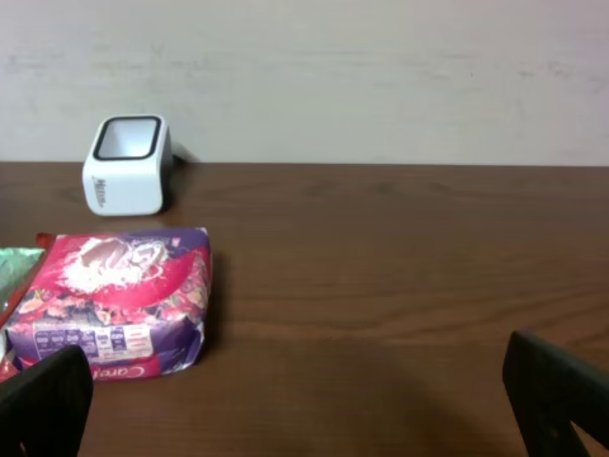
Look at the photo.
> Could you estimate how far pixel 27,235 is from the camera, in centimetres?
43.9
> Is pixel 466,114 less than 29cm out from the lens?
No
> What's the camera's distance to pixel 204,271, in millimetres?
312
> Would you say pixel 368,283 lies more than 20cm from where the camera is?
Yes
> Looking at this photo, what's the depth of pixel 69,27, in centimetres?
51.6
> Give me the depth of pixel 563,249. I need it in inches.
17.0
